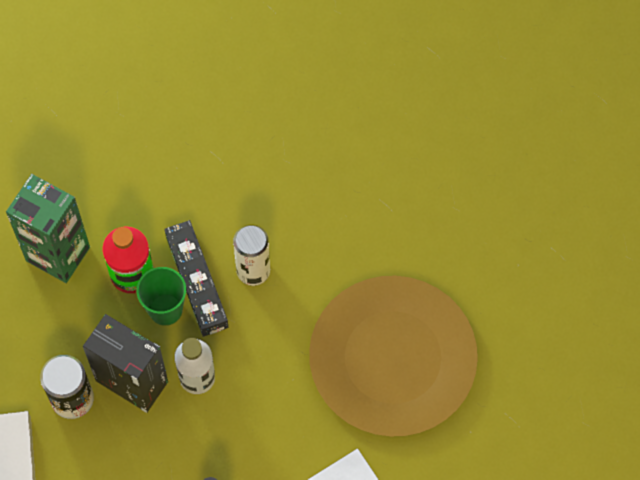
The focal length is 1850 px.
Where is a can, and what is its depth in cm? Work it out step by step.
Position in the image: (67, 386)
Edge pixels: (47, 395), (87, 378)
Apparent size = sqrt((87 - 47)**2 + (395 - 378)**2) = 43 px
True size ~ 6.2 cm
Depth = focal length * true size / apparent size = 1850 * 6.2 / 43 = 266.7 cm
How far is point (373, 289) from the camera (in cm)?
289.0
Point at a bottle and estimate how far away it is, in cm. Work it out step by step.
Position in the image: (195, 366)
Edge pixels: (177, 368), (212, 363)
Apparent size = sqrt((212 - 177)**2 + (368 - 363)**2) = 35 px
True size ~ 5.2 cm
Depth = focal length * true size / apparent size = 1850 * 5.2 / 35 = 274.9 cm
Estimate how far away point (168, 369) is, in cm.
285.5
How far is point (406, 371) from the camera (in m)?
2.851
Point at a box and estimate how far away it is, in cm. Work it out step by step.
Position in the image: (196, 278)
Edge pixels: (176, 225), (216, 331)
Apparent size = sqrt((216 - 176)**2 + (331 - 225)**2) = 113 px
True size ~ 18.2 cm
Depth = focal length * true size / apparent size = 1850 * 18.2 / 113 = 298.0 cm
